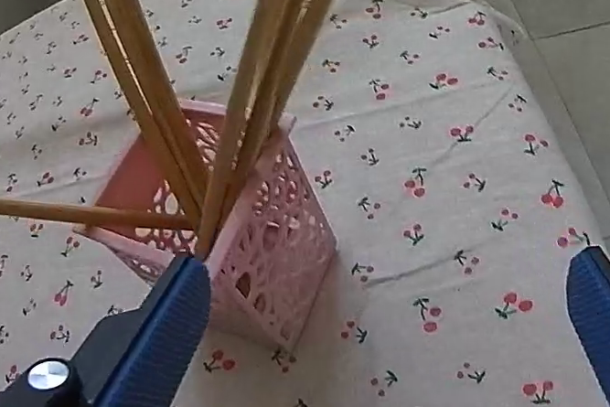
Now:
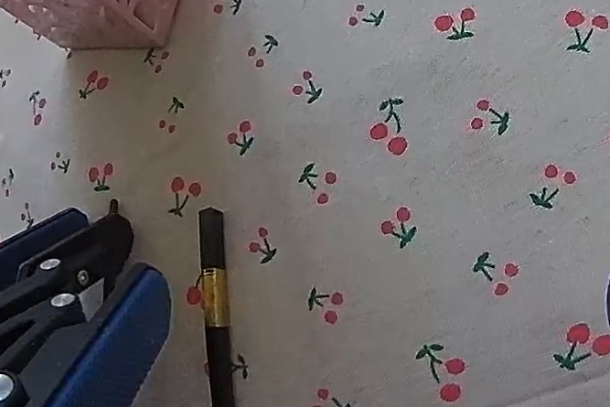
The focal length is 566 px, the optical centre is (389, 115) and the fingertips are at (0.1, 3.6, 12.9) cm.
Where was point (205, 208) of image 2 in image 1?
out of view
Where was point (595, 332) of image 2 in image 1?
out of view
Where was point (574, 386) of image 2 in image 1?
out of view
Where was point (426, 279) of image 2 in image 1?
out of view
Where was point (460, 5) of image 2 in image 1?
[543, 376]
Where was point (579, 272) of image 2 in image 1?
out of view
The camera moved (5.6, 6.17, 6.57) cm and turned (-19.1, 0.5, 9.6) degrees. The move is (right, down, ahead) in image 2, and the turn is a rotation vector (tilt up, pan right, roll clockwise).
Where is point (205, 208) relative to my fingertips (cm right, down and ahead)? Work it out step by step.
In image 1: out of view, so can't triangulate
Depth by eye ≈ 19.2 cm
Right of the camera ≈ -6.6 cm
Down from the camera ≈ 3.3 cm
Offset = (right, down, depth) − fingertips = (-6.6, 3.3, 19.2) − (0.1, 3.6, 12.9) = (-6.7, -0.3, 6.3) cm
Between the fingers? no
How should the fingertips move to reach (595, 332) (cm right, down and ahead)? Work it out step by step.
In image 1: out of view, so can't triangulate
Depth by eye ≈ 14.5 cm
Right of the camera ≈ 5.9 cm
Down from the camera ≈ 6.2 cm
Offset = (right, down, depth) − fingertips = (5.9, 6.2, 14.5) − (0.1, 3.6, 12.9) = (5.8, 2.6, 1.6) cm
Between the fingers? no
